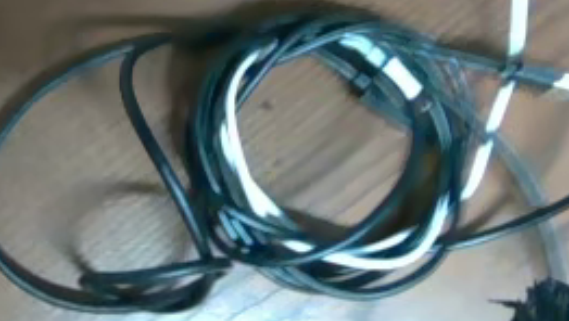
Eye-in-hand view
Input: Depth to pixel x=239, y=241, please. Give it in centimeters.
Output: 28.5 centimetres
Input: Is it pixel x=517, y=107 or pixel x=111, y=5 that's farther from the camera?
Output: Pixel x=517, y=107
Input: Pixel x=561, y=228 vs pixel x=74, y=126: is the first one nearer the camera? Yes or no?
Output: No
